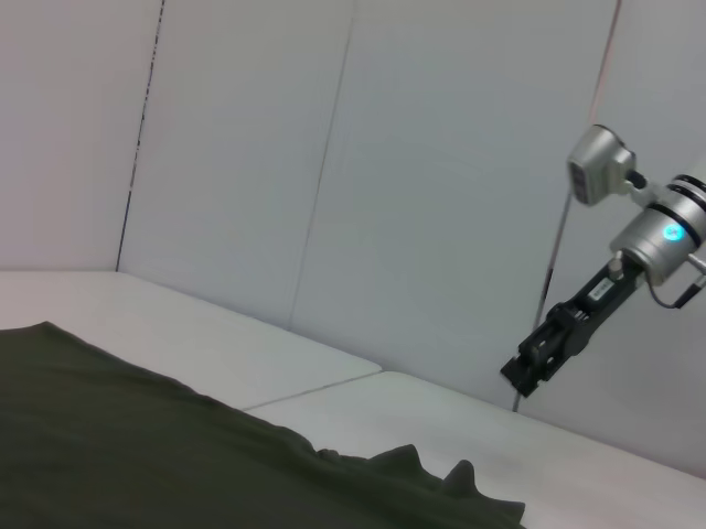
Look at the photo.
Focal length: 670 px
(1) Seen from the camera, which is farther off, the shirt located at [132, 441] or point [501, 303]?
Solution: I think point [501, 303].
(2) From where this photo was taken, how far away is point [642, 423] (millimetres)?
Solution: The depth is 841 mm.
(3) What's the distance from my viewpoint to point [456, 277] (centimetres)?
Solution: It's 94.6 cm away.
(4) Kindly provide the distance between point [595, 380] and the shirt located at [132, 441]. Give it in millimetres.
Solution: 581 mm
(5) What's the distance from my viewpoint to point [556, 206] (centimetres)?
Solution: Roughly 87.8 cm from the viewpoint.
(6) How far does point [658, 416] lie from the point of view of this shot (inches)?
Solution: Point [658, 416] sits about 32.8 in away.
